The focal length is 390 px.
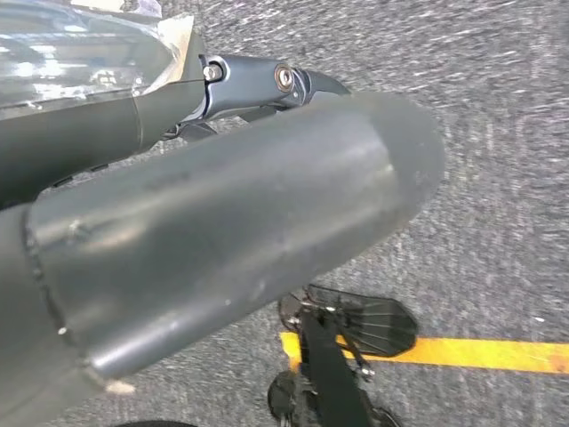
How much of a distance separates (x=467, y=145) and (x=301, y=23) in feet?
0.358

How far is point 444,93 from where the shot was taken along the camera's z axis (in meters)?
0.195

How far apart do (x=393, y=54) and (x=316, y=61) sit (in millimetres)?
41

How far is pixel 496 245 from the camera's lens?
202 millimetres

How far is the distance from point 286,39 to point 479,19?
96 mm

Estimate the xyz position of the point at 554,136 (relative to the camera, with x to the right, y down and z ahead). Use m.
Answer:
(0.125, -0.036, 0.183)

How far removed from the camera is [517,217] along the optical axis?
19.6cm

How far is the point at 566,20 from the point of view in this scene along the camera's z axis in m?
0.173

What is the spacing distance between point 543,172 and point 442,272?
0.228ft

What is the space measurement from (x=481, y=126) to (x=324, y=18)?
99mm

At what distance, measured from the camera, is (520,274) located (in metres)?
0.202

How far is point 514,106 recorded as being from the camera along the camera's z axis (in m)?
0.186

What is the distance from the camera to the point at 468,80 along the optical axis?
0.190 metres

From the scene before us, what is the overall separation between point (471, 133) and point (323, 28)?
95mm

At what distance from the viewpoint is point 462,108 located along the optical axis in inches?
7.63

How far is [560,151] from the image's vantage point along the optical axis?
0.184m

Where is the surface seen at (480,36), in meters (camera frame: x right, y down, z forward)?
(0.092, -0.083, 0.185)

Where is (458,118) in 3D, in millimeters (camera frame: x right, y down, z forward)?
(86, -47, 196)
